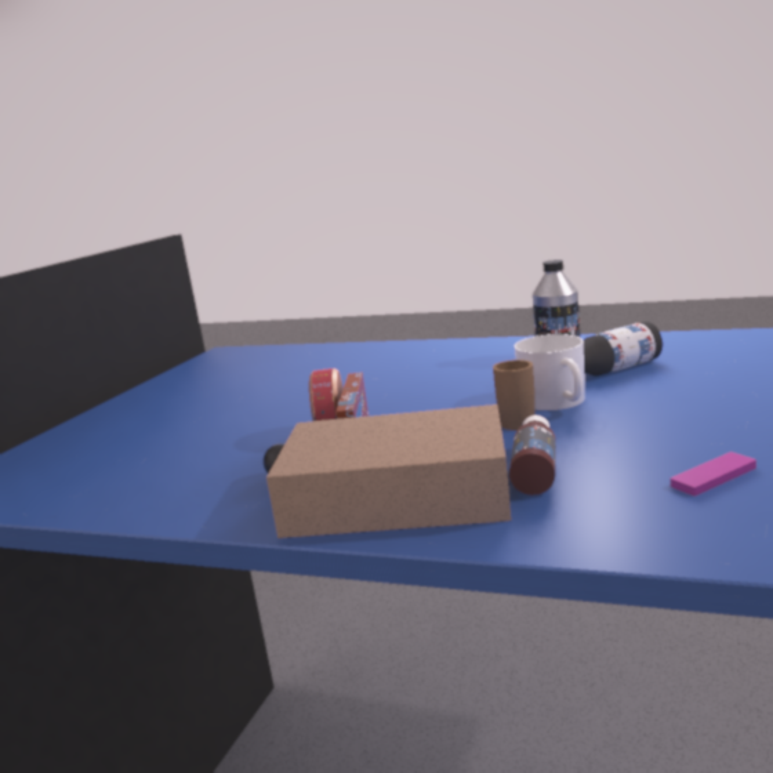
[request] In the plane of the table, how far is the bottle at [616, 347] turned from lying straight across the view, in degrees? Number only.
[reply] 26
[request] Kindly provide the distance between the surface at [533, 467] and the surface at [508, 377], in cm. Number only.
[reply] 18
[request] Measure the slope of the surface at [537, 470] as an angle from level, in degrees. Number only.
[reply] 90
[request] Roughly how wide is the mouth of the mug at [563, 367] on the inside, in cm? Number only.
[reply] 8
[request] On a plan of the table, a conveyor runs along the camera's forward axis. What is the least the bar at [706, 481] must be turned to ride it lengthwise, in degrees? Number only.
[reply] 63
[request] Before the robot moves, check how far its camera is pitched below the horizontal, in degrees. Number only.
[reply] 17
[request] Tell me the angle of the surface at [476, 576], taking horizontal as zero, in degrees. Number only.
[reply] 90
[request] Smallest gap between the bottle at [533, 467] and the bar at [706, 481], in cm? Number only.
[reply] 11
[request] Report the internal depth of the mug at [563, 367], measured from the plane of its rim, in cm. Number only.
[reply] 7
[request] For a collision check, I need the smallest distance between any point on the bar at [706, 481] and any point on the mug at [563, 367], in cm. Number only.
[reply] 20
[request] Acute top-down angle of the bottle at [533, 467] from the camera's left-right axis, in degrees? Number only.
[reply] 78
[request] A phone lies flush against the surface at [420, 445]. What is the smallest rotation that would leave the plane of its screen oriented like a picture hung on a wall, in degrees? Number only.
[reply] 90
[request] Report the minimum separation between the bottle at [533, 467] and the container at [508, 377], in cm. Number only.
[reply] 5
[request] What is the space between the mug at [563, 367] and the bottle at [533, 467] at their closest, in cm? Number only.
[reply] 9
